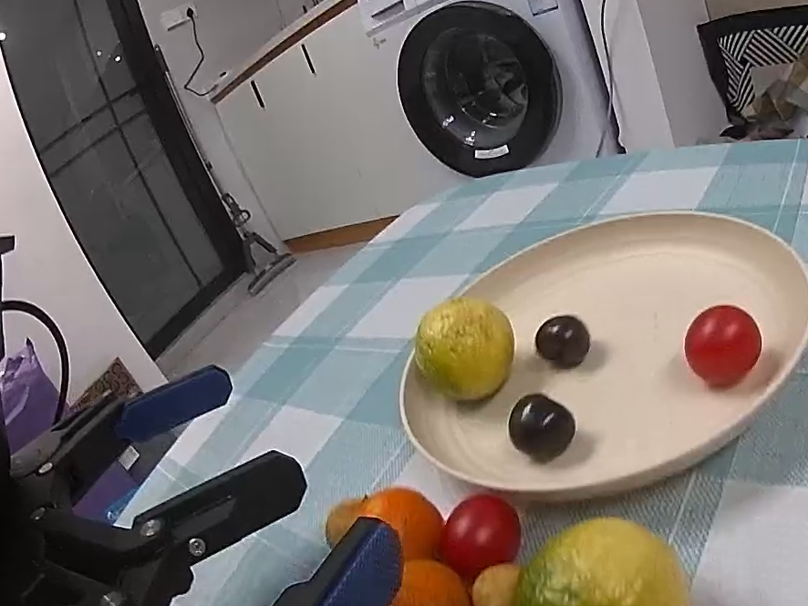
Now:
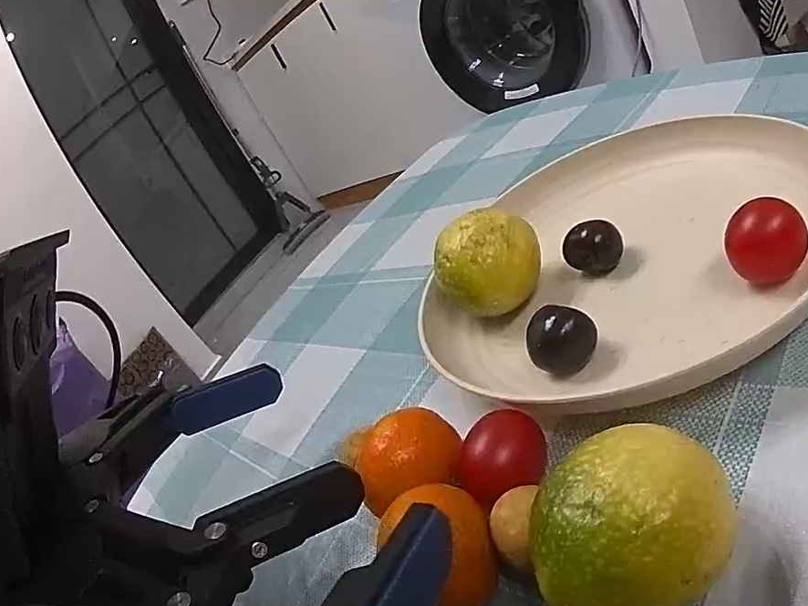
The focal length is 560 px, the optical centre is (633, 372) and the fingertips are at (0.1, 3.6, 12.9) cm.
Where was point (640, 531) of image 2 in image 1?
out of view
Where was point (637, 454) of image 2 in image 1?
[609, 548]
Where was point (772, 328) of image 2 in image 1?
[727, 429]
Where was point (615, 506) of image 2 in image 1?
[589, 591]
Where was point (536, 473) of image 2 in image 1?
[512, 552]
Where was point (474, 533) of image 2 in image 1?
[456, 603]
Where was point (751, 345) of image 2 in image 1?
[707, 445]
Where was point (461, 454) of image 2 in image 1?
[445, 533]
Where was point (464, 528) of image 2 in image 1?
[448, 597]
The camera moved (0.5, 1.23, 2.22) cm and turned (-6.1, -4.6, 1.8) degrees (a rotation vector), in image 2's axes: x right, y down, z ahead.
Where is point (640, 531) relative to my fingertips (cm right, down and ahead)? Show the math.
Same point in image 1: out of view, so can't triangulate
Estimated depth ≈ 11.1 cm
Right of the camera ≈ 0.1 cm
Down from the camera ≈ 3.3 cm
Offset = (right, down, depth) − fingertips = (0.1, 3.3, 11.1) − (0.1, 3.6, 12.9) = (0.0, -0.3, -1.8) cm
Would the fingertips close on that exact spot? yes
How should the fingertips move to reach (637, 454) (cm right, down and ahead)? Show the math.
Same point in image 1: (609, 548)
Lens distortion: too large to triangulate
Estimated depth ≈ 12.0 cm
Right of the camera = (x − centre x) × depth ÷ focal length = (637 − 633) × 12.0 ÷ 560 = 0.1 cm
Down from the camera = (y − centre y) × depth ÷ focal length = (454 − 372) × 12.0 ÷ 560 = 1.8 cm
Offset = (right, down, depth) − fingertips = (0.1, 1.8, 12.0) − (0.1, 3.6, 12.9) = (0.0, -1.8, -0.9) cm
Would the fingertips close on that exact spot? no
